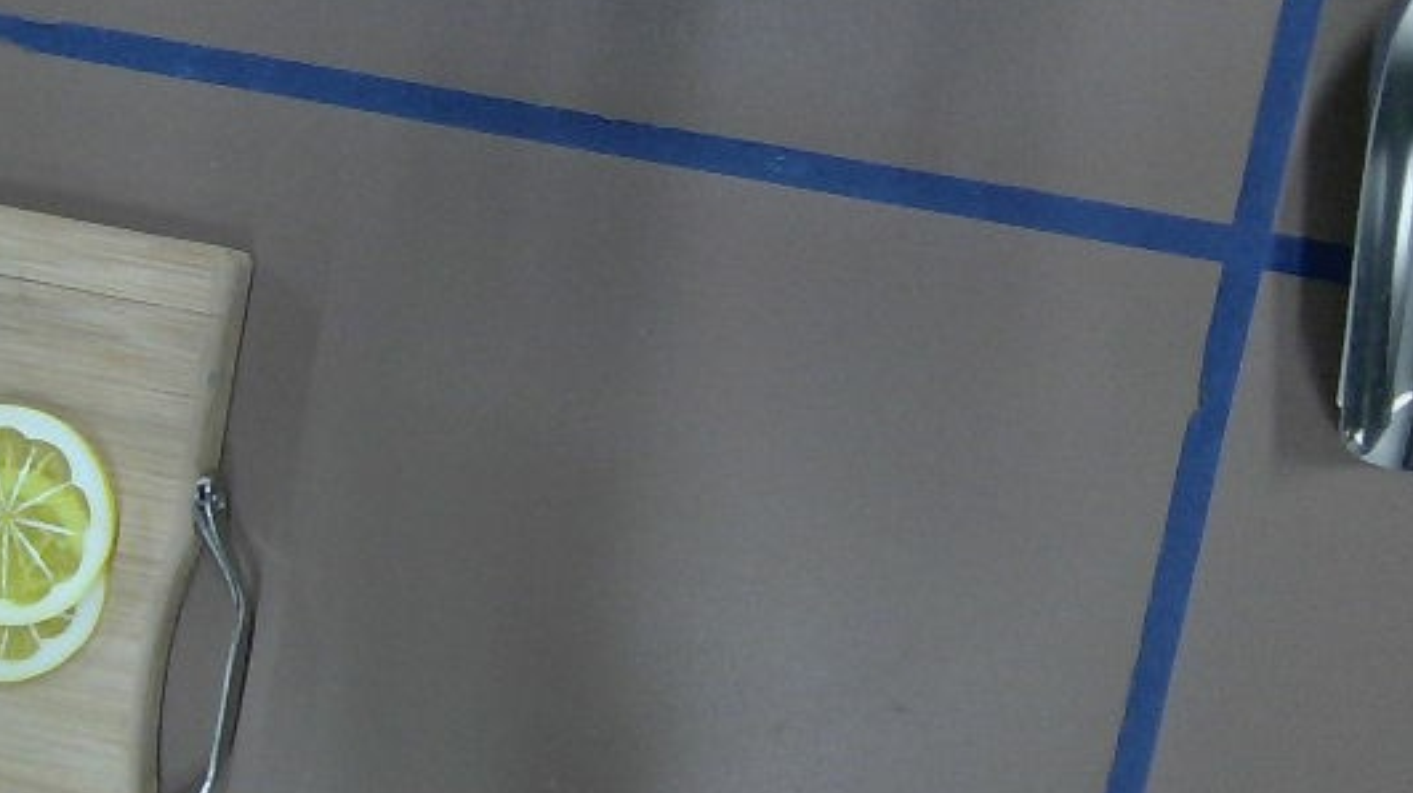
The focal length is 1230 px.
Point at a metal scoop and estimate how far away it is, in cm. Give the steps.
Pixel: (1379, 389)
Edge pixels: (1379, 33), (1379, 464)
Size in the image = 464 - 33 = 431 px
Real size ≈ 10.6 cm
Distance = focal length * real size / size in the image = 1230 * 10.6 / 431 = 30.3 cm
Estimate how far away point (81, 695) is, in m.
0.338
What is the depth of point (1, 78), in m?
0.349
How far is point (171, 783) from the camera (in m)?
0.353
